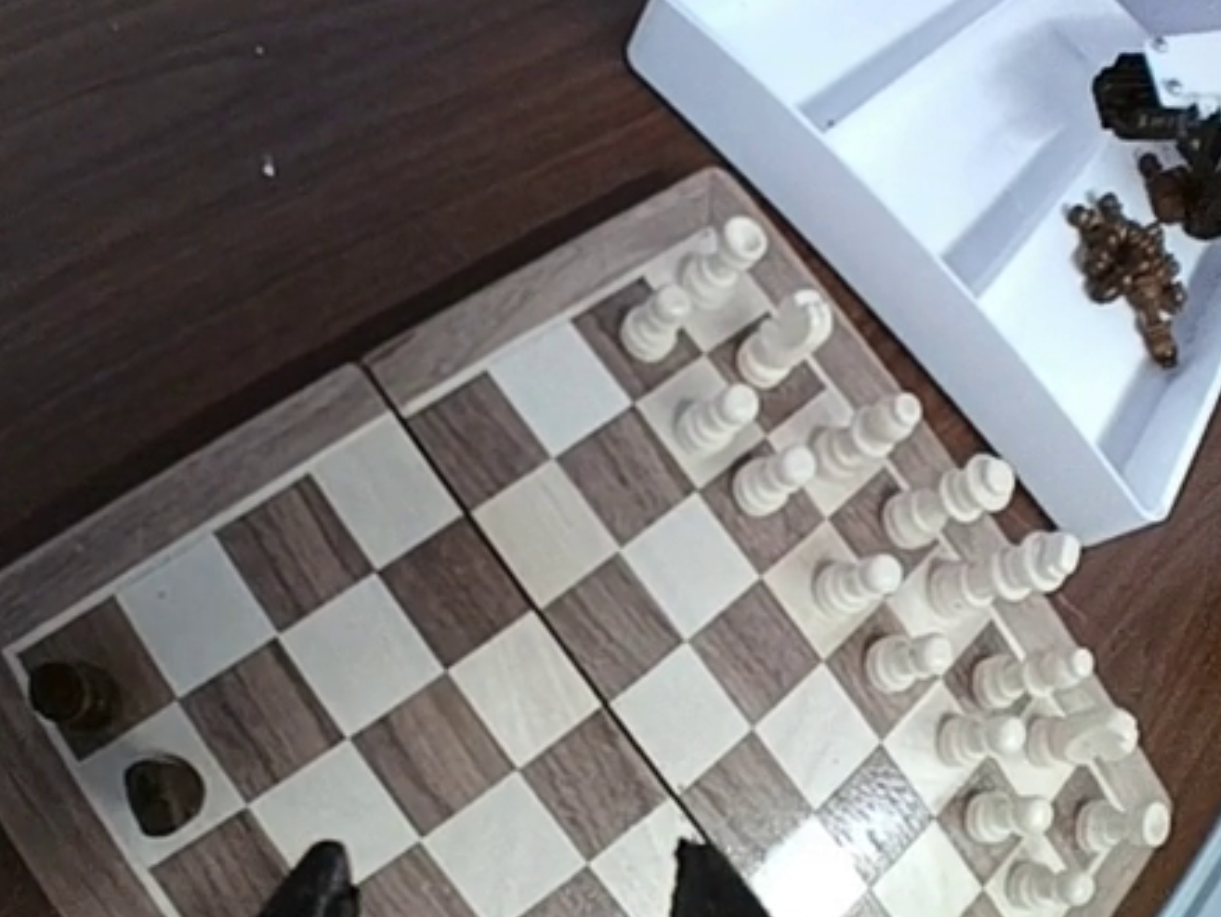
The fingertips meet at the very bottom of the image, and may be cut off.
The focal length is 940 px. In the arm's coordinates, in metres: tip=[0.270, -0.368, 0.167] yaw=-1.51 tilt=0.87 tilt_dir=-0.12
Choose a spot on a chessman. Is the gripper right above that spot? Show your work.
Chessman: at (1130, 263)
Where the gripper would land: (403, 837)
Error right in the image: about 0.311 m
Error up in the image: about 0.217 m
Image right, in the arm's axes = (cos(yaw), sin(yaw)) = (cos(-1.51), sin(-1.51)) = (0.061, -0.998)
Image up, in the arm's axes = (-sin(yaw), cos(yaw)) = (0.998, 0.061)
Move = error right * image right + error up * image up = 0.311 * (0.061, -0.998) + 0.217 * (0.998, 0.061) = (0.236, -0.297) m
Target = tip + move = (0.270, -0.368) + (0.236, -0.297) = (0.506, -0.665) m
Distance to move = sqrt(0.236^2 + (-0.297)^2) = 0.379 m
Lined up (within 0.02 m)? 0.379 >= 0.02, so no
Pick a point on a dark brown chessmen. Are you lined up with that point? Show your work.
Dark brown chessmen: at (163, 790)
Where the gripper would land: (403, 837)
Error right in the image: about -0.058 m
Error up in the image: about 0.008 m
Image right, in the arm's axes = (cos(yaw), sin(yaw)) = (cos(-1.51), sin(-1.51)) = (0.061, -0.998)
Image up, in the arm's axes = (-sin(yaw), cos(yaw)) = (0.998, 0.061)
Move = error right * image right + error up * image up = -0.058 * (0.061, -0.998) + 0.008 * (0.998, 0.061) = (0.004, 0.058) m
Target = tip + move = (0.270, -0.368) + (0.004, 0.058) = (0.274, -0.310) m
Distance to move = sqrt(0.004^2 + 0.058^2) = 0.058 m
Lined up (within 0.02 m)? 0.058 >= 0.02, so no
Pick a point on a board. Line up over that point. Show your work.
Board: at (447, 625)
Where the gripper would land: (403, 837)
Error right in the image: about 0.009 m
Error up in the image: about 0.054 m
Image right, in the arm's axes = (cos(yaw), sin(yaw)) = (cos(-1.51), sin(-1.51)) = (0.061, -0.998)
Image up, in the arm's axes = (-sin(yaw), cos(yaw)) = (0.998, 0.061)
Move = error right * image right + error up * image up = 0.009 * (0.061, -0.998) + 0.054 * (0.998, 0.061) = (0.054, -0.006) m
Target = tip + move = (0.270, -0.368) + (0.054, -0.006) = (0.324, -0.374) m
Distance to move = sqrt(0.054^2 + (-0.006)^2) = 0.054 m
Already lined up (within 0.02 m)? 0.054 >= 0.02, so no
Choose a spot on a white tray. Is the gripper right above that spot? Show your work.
White tray: at (887, 51)
Where the gripper would land: (403, 837)
Error right in the image: about 0.200 m
Error up in the image: about 0.314 m
Image right, in the arm's axes = (cos(yaw), sin(yaw)) = (cos(-1.51), sin(-1.51)) = (0.061, -0.998)
Image up, in the arm's axes = (-sin(yaw), cos(yaw)) = (0.998, 0.061)
Move = error right * image right + error up * image up = 0.200 * (0.061, -0.998) + 0.314 * (0.998, 0.061) = (0.326, -0.180) m
Target = tip + move = (0.270, -0.368) + (0.326, -0.180) = (0.596, -0.548) m
Distance to move = sqrt(0.326^2 + (-0.180)^2) = 0.372 m
Lined up (within 0.02 m)? 0.372 >= 0.02, so no
